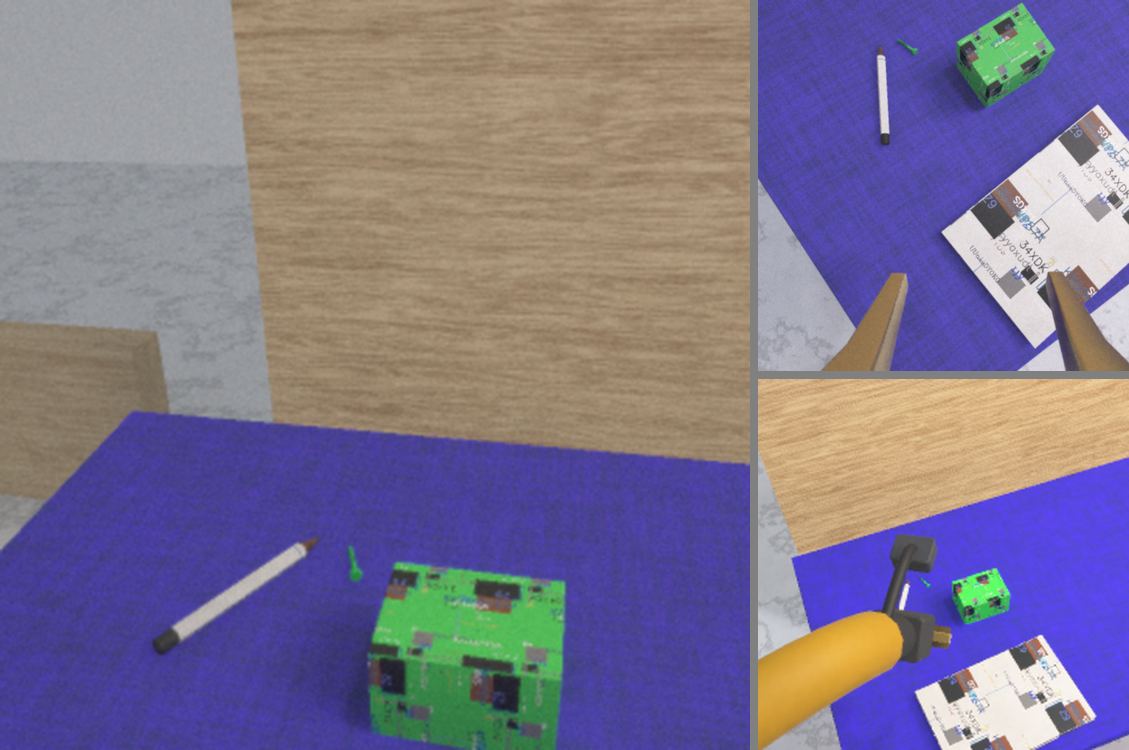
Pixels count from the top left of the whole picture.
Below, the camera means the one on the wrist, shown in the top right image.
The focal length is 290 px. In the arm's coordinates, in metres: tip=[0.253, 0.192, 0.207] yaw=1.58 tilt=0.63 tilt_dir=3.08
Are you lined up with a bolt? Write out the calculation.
Bolt: at (912, 49)
Where the gripper would land, going straight down: (965, 235)
Error right in the picture: about -0.066 m
Error up in the picture: about 0.228 m
Picture right, in the arm's axes = (cos(yaw), sin(yaw)) = (cos(1.58), sin(1.58)) = (-0.009, 1.000)
Picture up, in the arm's axes = (-sin(yaw), cos(yaw)) = (-1.000, -0.009)
Move = error right * picture right + error up * picture up = -0.066 * (-0.009, 1.000) + 0.228 * (-1.000, -0.009) = (-0.227, -0.068) m
Goal = tip + move = (0.253, 0.192) + (-0.227, -0.068) = (0.026, 0.124) m
Distance to move = sqrt((-0.227)^2 + (-0.068)^2) = 0.237 m
Lined up (within 0.02 m)? 0.237 >= 0.02, so no
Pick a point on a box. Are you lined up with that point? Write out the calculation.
Box: at (1003, 55)
Where the gripper would land, going straight down: (965, 235)
Error right in the picture: about 0.040 m
Error up in the picture: about 0.196 m
Picture right, in the arm's axes = (cos(yaw), sin(yaw)) = (cos(1.58), sin(1.58)) = (-0.009, 1.000)
Picture up, in the arm's axes = (-sin(yaw), cos(yaw)) = (-1.000, -0.009)
Move = error right * picture right + error up * picture up = 0.040 * (-0.009, 1.000) + 0.196 * (-1.000, -0.009) = (-0.196, 0.038) m
Goal = tip + move = (0.253, 0.192) + (-0.196, 0.038) = (0.057, 0.230) m
Distance to move = sqrt((-0.196)^2 + 0.038^2) = 0.200 m
Lined up (within 0.02 m)? 0.200 >= 0.02, so no
